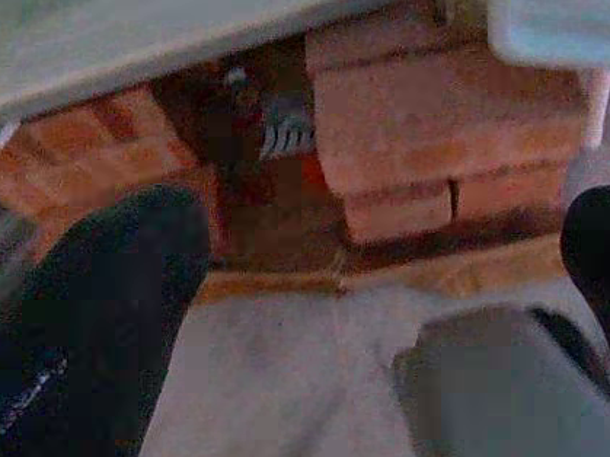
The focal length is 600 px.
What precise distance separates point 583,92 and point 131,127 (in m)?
0.395

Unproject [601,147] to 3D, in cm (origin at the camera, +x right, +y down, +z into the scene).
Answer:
(31.3, -8.5, 59.8)

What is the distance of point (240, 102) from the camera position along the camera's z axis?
2.308ft

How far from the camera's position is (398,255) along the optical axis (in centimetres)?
53.7

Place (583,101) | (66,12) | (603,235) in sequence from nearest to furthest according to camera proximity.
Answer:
(603,235), (583,101), (66,12)

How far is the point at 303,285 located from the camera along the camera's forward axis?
58.9 centimetres

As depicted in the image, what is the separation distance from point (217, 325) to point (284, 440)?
0.441ft

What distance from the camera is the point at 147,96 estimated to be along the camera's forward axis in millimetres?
537

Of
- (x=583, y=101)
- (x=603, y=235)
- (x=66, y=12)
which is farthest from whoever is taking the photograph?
(x=66, y=12)

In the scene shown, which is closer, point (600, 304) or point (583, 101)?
point (600, 304)

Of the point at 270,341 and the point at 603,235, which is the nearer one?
the point at 603,235

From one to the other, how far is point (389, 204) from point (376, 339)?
148 millimetres

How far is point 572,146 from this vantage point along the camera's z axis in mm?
439

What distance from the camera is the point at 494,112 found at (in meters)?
0.420

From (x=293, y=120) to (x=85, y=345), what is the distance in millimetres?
635

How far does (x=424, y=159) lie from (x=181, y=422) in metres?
0.344

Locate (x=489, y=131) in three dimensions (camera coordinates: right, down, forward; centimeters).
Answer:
(13.5, -7.1, 42.2)

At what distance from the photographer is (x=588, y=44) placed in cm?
29.6

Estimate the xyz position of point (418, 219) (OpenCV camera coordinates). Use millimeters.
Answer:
(98, -8, 507)

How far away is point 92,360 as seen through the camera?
67 millimetres

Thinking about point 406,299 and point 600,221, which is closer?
point 600,221

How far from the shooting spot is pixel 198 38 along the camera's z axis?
473 millimetres

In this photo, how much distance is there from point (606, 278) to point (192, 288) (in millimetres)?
65
